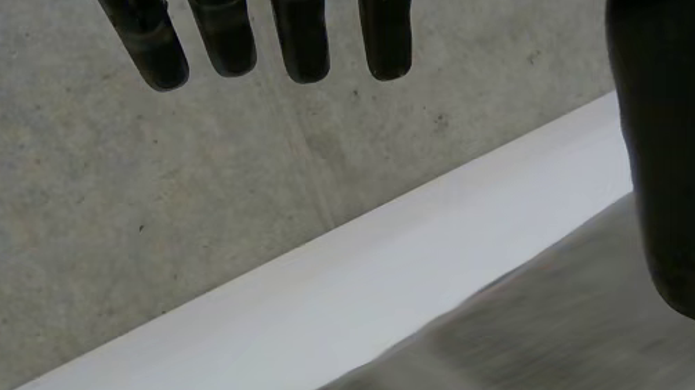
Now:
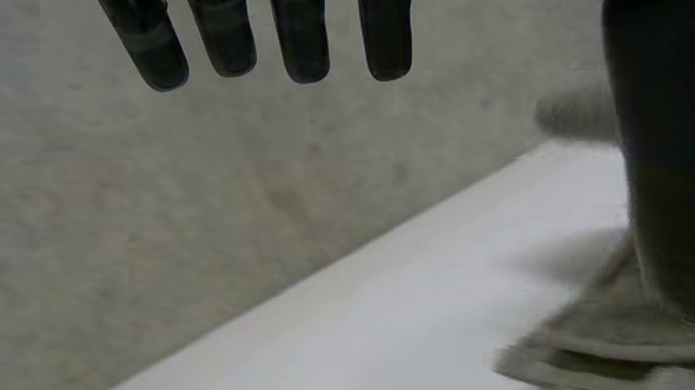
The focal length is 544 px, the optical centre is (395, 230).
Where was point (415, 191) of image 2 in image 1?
[454, 144]
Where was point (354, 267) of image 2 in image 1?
[391, 215]
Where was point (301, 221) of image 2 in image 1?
[339, 168]
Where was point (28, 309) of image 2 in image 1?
[68, 237]
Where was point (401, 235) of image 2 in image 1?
[439, 187]
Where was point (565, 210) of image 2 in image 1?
[617, 161]
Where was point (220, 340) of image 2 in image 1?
[255, 280]
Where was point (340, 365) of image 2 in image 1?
[384, 300]
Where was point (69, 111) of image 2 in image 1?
[113, 39]
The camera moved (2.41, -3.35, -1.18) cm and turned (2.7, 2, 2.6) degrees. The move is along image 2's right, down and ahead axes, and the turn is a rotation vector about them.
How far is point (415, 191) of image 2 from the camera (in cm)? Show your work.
In image 1: (454, 144)
Lens distortion: small
With the camera's turn undone = (454, 144) rotated by (-2.7, -2, -2.6) degrees = (431, 168)
Parallax in y = 168 − 191 = -23 px
Pixels from centre = 168 − 230 = -62 px
Depth = (focal length × move down − pixels from centre × move ahead) ÷ parallax = (544 × (-3.35) − (-62) × (-1.18)) ÷ (-23) = (-1822.4 − 73.16) ÷ (-23) = -1895.56 ÷ (-23) = 82.4 cm
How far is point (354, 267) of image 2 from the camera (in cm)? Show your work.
In image 1: (391, 215)
Lens distortion: small
With the camera's turn undone = (391, 215) rotated by (-2.7, -2, -2.6) degrees = (372, 241)
Parallax in y = 241 − 267 = -26 px
Pixels from centre = 241 − 230 = 11 px
Depth = (focal length × move down − pixels from centre × move ahead) ÷ parallax = (544 × (-3.35) − 11 × (-1.18)) ÷ (-26) = (-1822.4 − (-12.98)) ÷ (-26) = -1809.42 ÷ (-26) = 69.6 cm
